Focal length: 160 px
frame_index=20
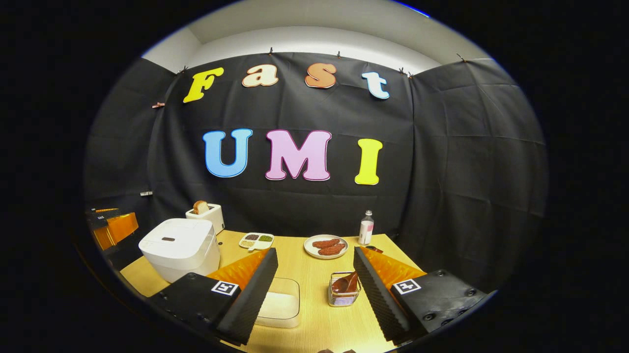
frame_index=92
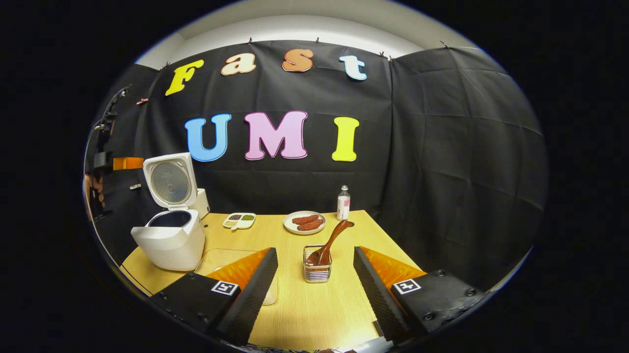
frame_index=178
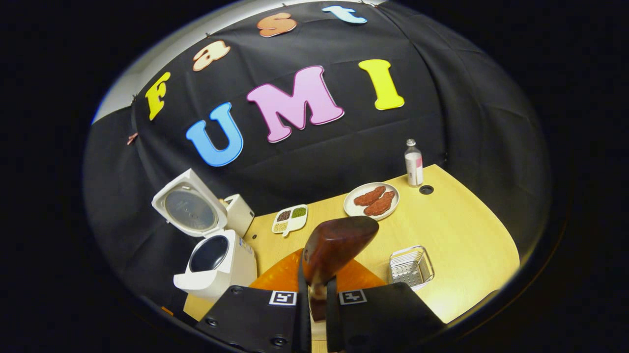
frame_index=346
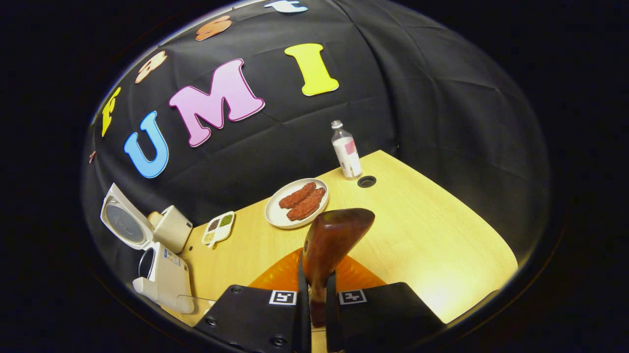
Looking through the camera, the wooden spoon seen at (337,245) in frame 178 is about 6.4 centimeters away.
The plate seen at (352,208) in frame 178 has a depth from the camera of 54.9 centimeters.
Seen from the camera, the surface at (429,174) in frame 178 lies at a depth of 52.3 centimeters.
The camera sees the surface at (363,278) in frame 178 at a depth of 7.8 centimeters.
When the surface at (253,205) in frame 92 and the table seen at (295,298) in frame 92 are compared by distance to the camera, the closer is the table seen at (295,298) in frame 92.
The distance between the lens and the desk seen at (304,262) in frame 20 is 54.9 centimeters.
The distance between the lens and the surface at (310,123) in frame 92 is 86.2 centimeters.
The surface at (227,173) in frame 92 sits 82.2 centimeters from the camera.
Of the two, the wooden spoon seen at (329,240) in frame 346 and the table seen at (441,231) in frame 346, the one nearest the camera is the wooden spoon.
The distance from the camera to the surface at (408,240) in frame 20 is 87.6 centimeters.
